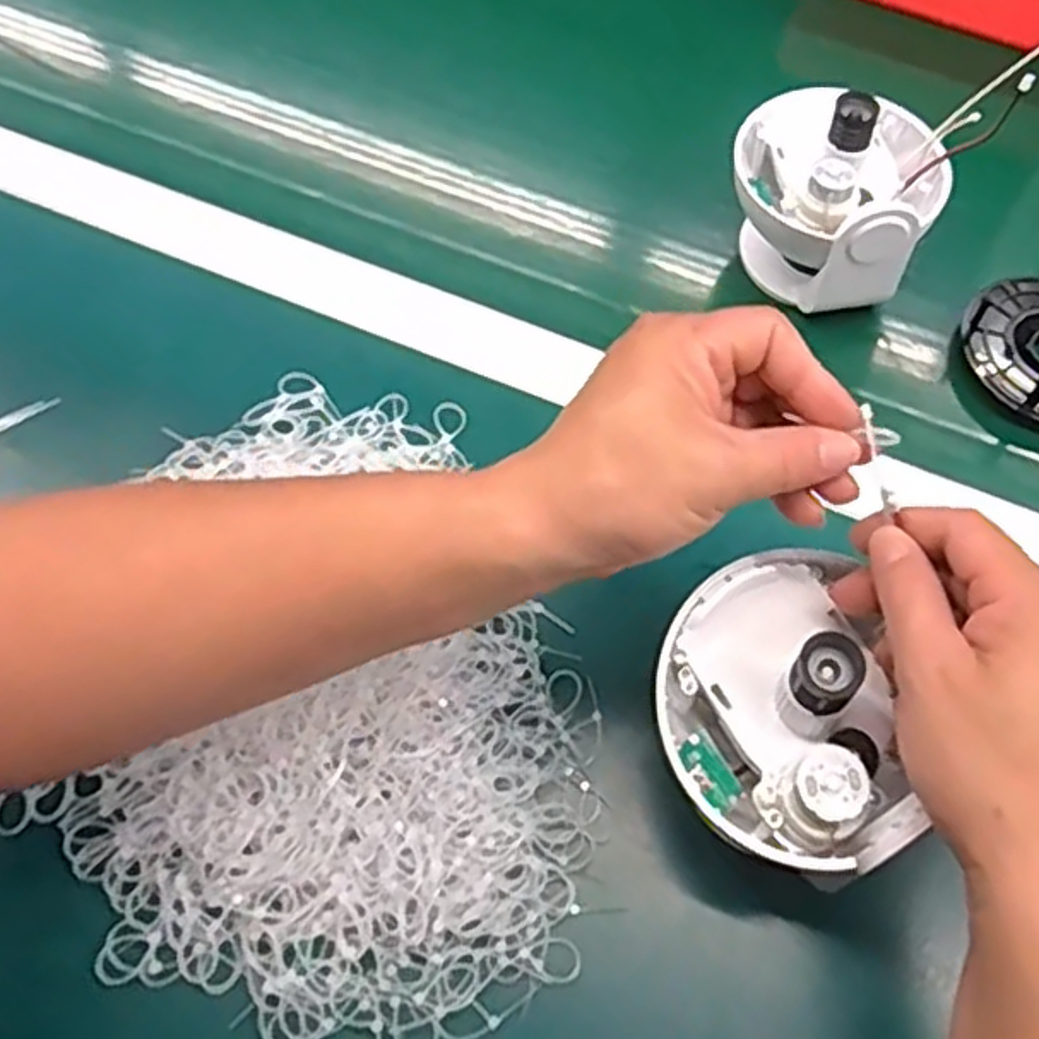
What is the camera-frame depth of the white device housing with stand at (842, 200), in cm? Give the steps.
Edges: (834, 86), (834, 312)
True size across the line of sight ≈ 12.6 cm
Size in pixels = 312 - 86 = 226 px
Focal length ≈ 990 px
Distance from the camera = focal length * true size / size in pixels = 990 * 12.6 / 226 = 55.2 cm
